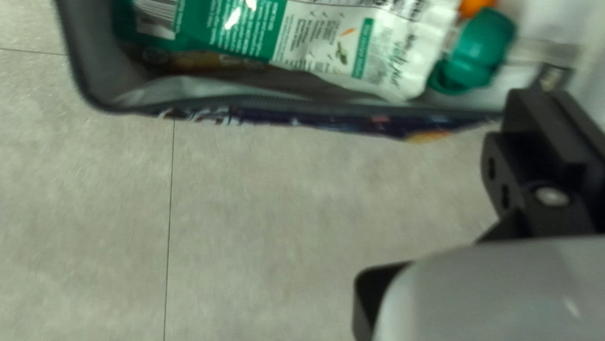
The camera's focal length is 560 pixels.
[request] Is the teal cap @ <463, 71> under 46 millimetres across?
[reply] Yes
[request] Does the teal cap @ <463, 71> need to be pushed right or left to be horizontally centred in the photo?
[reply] left
